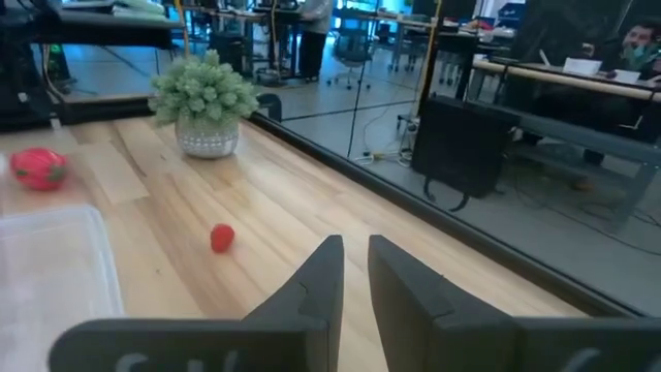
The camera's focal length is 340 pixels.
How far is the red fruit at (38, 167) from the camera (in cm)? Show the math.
Real size ≈ 4.8 cm
Endpoints: (38, 148), (38, 189)
Apparent size = 189 − 148 = 41 px
Distance = focal length × real size ÷ apparent size = 340 × 4.8 ÷ 41 = 39.8 cm
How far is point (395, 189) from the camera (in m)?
0.460
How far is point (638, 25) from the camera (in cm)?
205.2
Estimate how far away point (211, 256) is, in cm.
32.4
